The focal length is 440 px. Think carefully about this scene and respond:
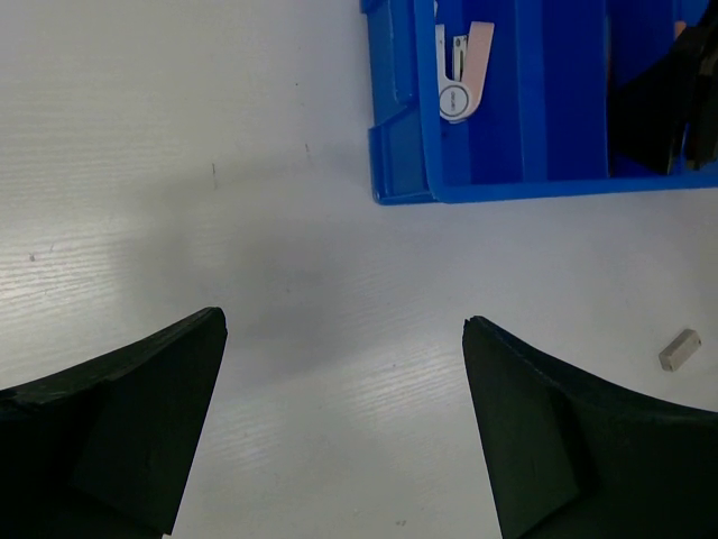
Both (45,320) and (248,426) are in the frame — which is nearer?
(45,320)

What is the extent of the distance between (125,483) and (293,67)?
10.64 inches

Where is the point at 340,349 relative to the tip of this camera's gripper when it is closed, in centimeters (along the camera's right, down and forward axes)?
(-0.7, 3.8, 17.0)

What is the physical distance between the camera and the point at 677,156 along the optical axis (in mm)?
315

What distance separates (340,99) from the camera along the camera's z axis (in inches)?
12.05

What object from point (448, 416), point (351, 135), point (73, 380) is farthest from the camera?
point (448, 416)

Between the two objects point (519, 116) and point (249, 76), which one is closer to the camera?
point (249, 76)

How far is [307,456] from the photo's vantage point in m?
0.32

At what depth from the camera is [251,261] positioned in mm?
289

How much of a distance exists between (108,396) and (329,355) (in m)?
0.24

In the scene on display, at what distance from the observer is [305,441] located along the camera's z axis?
0.31 metres

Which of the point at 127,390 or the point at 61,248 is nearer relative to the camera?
the point at 127,390

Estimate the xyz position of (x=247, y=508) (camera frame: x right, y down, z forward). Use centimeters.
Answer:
(-7.7, 16.1, 30.0)

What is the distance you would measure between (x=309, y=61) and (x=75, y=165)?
6.24 inches

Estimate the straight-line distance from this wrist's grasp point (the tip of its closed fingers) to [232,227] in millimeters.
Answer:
160

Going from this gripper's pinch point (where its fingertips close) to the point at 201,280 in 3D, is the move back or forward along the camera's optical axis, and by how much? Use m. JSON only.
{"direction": "forward", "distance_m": 0.128}

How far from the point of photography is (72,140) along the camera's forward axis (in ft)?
0.80

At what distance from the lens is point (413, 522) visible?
1.172 ft

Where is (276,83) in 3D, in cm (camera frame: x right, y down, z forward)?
(-5.4, -12.4, 28.8)

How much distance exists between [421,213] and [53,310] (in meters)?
0.25

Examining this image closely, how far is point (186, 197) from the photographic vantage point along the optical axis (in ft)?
0.89

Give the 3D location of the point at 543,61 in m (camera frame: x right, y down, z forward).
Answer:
(0.154, -0.177, 0.364)

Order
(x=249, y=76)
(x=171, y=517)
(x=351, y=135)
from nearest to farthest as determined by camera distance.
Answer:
(x=171, y=517), (x=249, y=76), (x=351, y=135)

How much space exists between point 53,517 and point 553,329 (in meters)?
0.40

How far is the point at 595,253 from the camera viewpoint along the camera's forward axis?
0.42 meters

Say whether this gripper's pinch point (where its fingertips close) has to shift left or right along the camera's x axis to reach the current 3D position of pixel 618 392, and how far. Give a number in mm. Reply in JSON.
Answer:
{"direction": "right", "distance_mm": 55}
